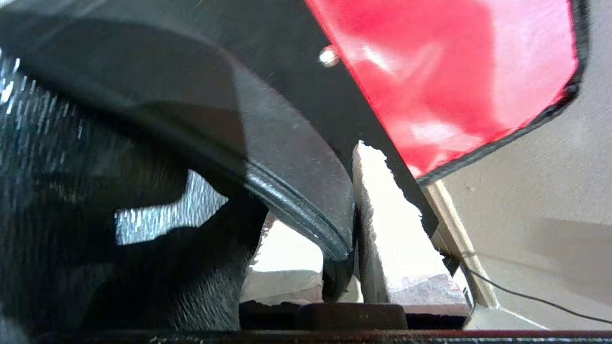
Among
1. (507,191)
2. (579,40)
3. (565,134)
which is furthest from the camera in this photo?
(507,191)

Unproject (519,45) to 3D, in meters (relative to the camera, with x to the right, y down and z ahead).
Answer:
(0.148, -0.087, 0.213)

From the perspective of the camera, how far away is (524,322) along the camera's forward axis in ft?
1.933

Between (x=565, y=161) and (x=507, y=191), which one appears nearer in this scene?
(x=565, y=161)

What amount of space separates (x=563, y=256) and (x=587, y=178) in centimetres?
15.5

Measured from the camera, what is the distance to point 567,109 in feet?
0.830

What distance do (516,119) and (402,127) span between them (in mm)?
96

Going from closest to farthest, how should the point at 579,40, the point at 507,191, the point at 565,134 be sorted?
the point at 579,40
the point at 565,134
the point at 507,191

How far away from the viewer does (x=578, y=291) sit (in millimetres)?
422

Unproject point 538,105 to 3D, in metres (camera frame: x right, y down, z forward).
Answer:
(0.182, -0.052, 0.242)

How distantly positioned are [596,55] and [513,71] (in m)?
0.054

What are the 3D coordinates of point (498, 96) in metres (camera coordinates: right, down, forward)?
(0.145, -0.057, 0.234)

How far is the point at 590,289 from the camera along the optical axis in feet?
1.328

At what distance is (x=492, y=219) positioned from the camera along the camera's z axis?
0.417 meters

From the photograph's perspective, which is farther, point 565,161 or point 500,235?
point 500,235

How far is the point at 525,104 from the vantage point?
240mm

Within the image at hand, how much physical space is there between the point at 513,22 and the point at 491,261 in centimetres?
41.5

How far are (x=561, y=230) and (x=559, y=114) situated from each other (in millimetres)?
174

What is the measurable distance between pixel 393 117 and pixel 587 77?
14.7 cm

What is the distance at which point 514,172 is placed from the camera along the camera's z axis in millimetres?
334

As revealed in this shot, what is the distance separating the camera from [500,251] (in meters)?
0.462

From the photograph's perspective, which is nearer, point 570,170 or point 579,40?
point 579,40

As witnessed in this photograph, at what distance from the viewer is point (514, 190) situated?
35.4cm
